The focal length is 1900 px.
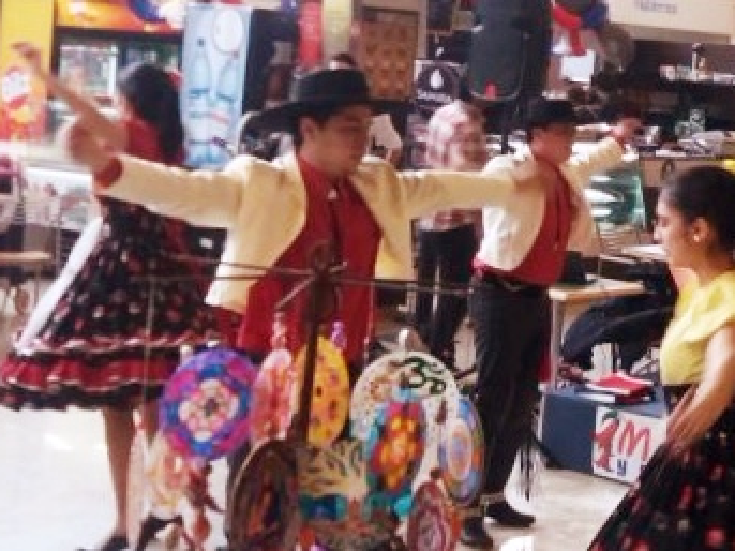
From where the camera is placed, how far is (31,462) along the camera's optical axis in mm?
7455

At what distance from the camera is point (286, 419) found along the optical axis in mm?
4102

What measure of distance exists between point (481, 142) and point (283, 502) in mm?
4035

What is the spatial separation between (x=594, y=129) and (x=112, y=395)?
24.8 feet

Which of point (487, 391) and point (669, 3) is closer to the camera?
point (487, 391)

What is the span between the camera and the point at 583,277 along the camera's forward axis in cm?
863

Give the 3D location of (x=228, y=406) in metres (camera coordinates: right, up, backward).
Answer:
(-0.30, -0.29, -4.18)

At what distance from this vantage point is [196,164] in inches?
489

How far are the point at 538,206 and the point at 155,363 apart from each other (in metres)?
1.32

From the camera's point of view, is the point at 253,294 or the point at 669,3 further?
the point at 669,3

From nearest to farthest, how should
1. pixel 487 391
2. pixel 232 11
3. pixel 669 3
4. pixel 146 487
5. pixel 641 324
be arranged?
pixel 146 487, pixel 487 391, pixel 641 324, pixel 232 11, pixel 669 3

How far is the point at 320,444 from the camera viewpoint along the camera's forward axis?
4136 millimetres

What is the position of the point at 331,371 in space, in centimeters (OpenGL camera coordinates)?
(-8, -21, -413)

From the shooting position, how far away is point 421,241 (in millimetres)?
9850

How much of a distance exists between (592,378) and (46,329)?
369 centimetres

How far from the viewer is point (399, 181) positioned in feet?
15.7

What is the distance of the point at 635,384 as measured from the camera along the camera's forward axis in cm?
785

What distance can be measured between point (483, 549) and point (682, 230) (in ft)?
8.47

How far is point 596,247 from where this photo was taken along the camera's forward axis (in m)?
10.5

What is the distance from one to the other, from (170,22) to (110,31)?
17.3 inches

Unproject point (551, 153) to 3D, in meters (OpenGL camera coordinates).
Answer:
(0.60, 0.40, -6.14)

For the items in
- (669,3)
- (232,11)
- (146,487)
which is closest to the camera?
(146,487)

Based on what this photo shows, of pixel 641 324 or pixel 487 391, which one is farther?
pixel 641 324
